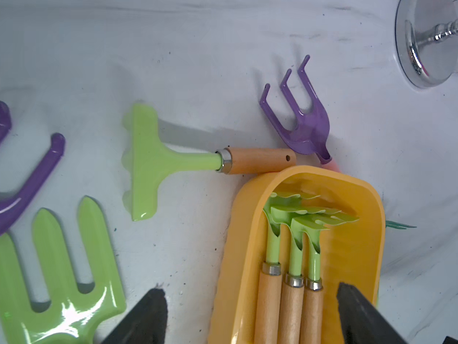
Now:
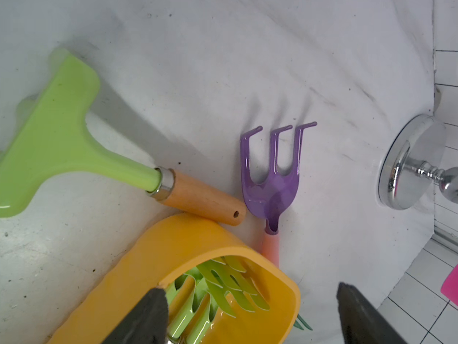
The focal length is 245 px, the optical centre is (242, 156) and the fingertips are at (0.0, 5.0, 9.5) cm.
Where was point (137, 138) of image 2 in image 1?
[193, 143]
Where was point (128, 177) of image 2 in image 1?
[201, 165]
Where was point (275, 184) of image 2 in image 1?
[307, 123]
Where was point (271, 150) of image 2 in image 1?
[288, 99]
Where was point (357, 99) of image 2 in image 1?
[336, 17]
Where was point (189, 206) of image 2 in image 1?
[249, 165]
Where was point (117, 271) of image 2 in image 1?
[228, 241]
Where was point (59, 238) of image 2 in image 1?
[184, 235]
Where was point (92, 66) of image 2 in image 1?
[148, 106]
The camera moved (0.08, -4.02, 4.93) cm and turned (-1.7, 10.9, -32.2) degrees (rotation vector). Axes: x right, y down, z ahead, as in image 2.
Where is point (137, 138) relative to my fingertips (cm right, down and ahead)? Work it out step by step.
Same point in image 1: (193, 143)
Lens distortion: small
With the camera's turn undone = (193, 143) rotated by (1.7, -10.9, 32.2) degrees = (162, 96)
Shift in y = 96 − 138 = -42 px
Pixels from centre = 96 − 156 = -60 px
Depth = (focal length × move down − pixels from centre × move ahead) / shift = (245 × (-4.02) − (-60) × 4.93) / (-42) = (-984.9 − (-295.8)) / (-42) = -689.1 / (-42) = 16.4 cm
Right of the camera = (x − centre x) × depth / focal length = (137 − 242) × 16.4 / 245 = -7.0 cm
Down from the camera = (y − centre y) × depth / focal length = (138 − 156) × 16.4 / 245 = -1.2 cm
Offset = (right, down, depth) − fingertips = (-7.0, -1.2, 16.4) − (0.0, 5.0, 9.5) = (-7.0, -6.2, 6.9) cm
Between the fingers? no
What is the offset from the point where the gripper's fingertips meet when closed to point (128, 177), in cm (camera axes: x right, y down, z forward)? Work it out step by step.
Same point in image 1: (201, 165)
Lens distortion: small
With the camera's turn undone = (201, 165) rotated by (1.7, -10.9, 32.2) degrees = (157, 121)
Shift in y = 121 − 177 = -56 px
Pixels from centre = 121 − 156 = -35 px
Depth = (focal length × move down − pixels from centre × move ahead) / shift = (245 × (-4.02) − (-35) × 4.93) / (-56) = (-984.9 − (-172.55)) / (-56) = -812.35 / (-56) = 14.5 cm
Right of the camera = (x − centre x) × depth / focal length = (128 − 242) × 14.5 / 245 = -6.7 cm
Down from the camera = (y − centre y) × depth / focal length = (177 − 156) × 14.5 / 245 = 1.2 cm
Offset = (right, down, depth) − fingertips = (-6.7, 1.2, 14.5) − (0.0, 5.0, 9.5) = (-6.7, -3.8, 5.0) cm
Between the fingers? no
